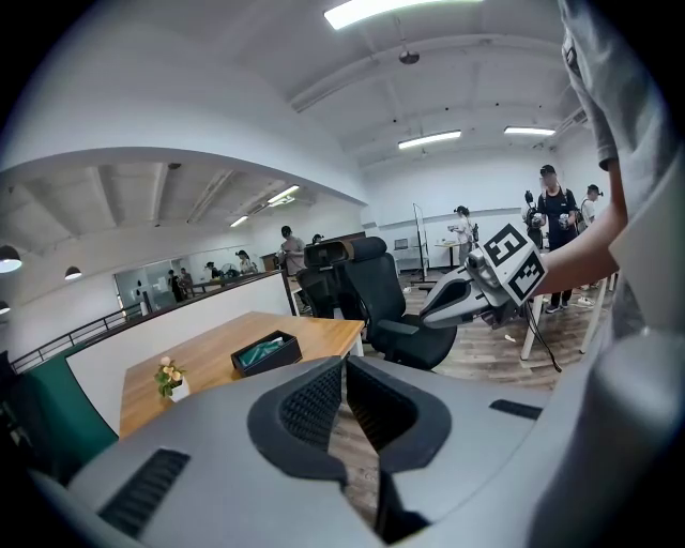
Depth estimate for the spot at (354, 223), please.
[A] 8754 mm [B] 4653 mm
[B]
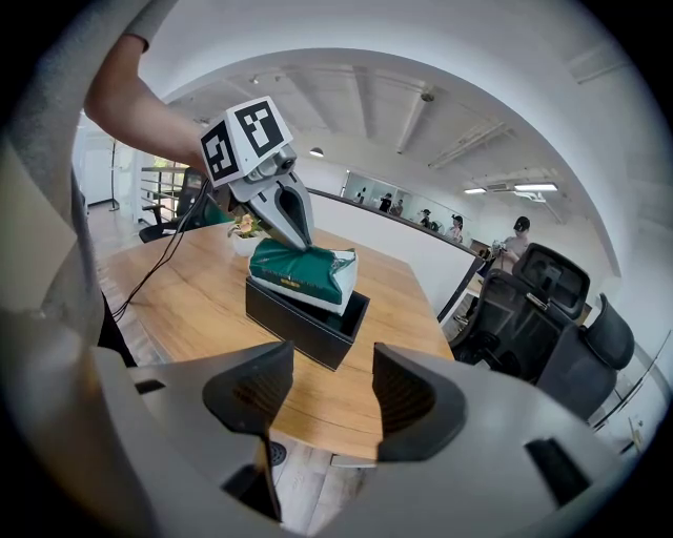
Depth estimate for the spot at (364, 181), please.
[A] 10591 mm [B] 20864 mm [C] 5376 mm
[C]
